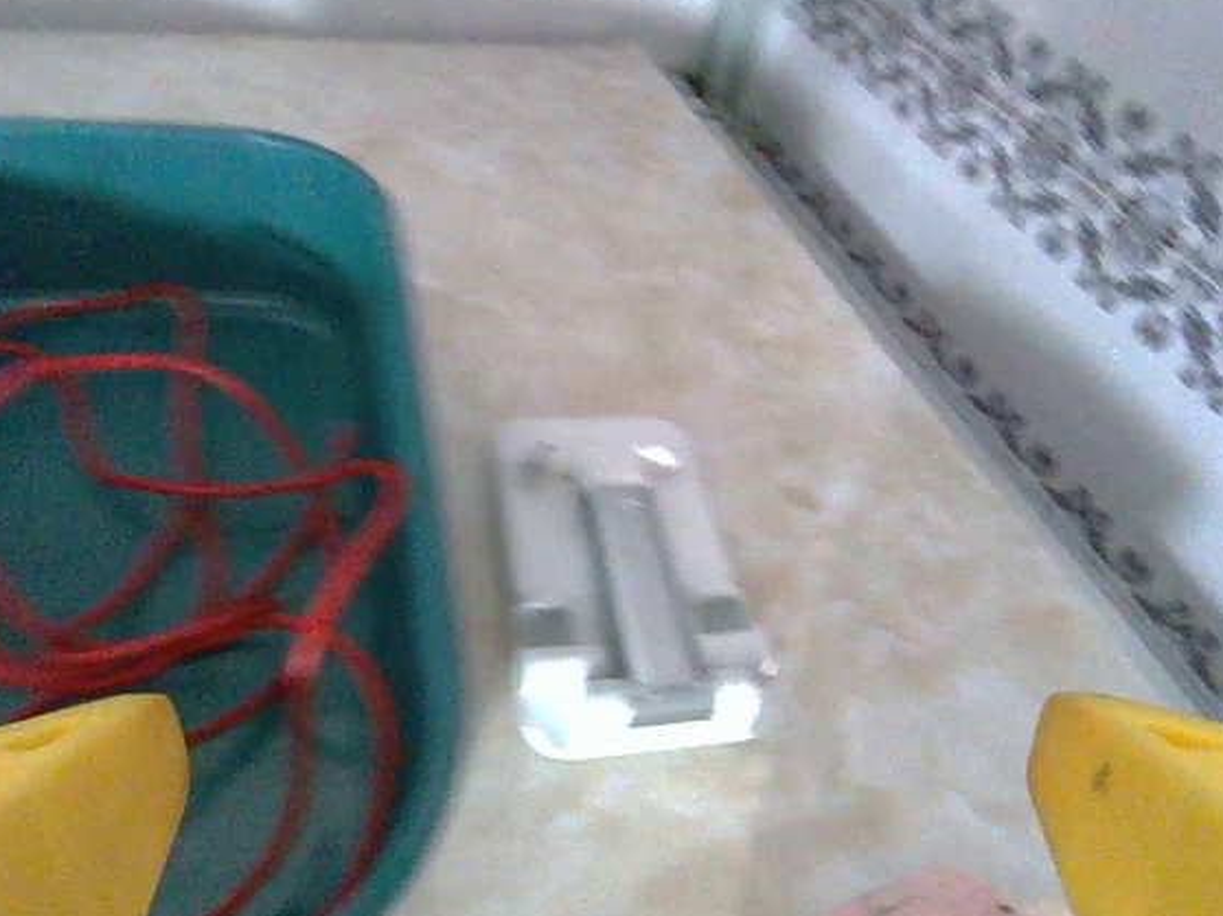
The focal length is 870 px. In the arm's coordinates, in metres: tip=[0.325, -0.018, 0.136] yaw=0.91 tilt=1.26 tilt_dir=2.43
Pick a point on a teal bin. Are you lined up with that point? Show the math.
Teal bin: pixel (23, 209)
Spot straight below the gripper: below the image
Error right in the image ≈ -0.165 m
Error up in the image ≈ 0.186 m
Image right, in the arm's axes = (cos(yaw), sin(yaw)) = (cos(0.91), sin(0.91)) = (0.614, 0.790)
Image up, in the arm's axes = (-sin(yaw), cos(yaw)) = (-0.790, 0.614)
Move = error right × image right + error up × image up = -0.165 × (0.614, 0.790) + 0.186 × (-0.790, 0.614) = (-0.248, -0.016) m
Goal = tip + move = (0.325, -0.018) + (-0.248, -0.016) = (0.077, -0.034) m
Length of the move = √((-0.248)² + (-0.016)²) = 0.249 m
Lined up (within 0.02 m)? 0.249 ≥ 0.02, so no
